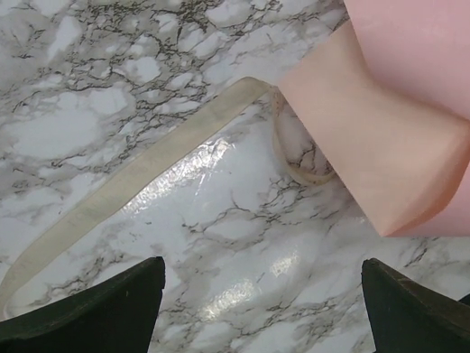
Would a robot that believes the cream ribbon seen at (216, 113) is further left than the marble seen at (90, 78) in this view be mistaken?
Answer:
Yes
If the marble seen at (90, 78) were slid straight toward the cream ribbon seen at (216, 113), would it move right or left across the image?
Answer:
Right
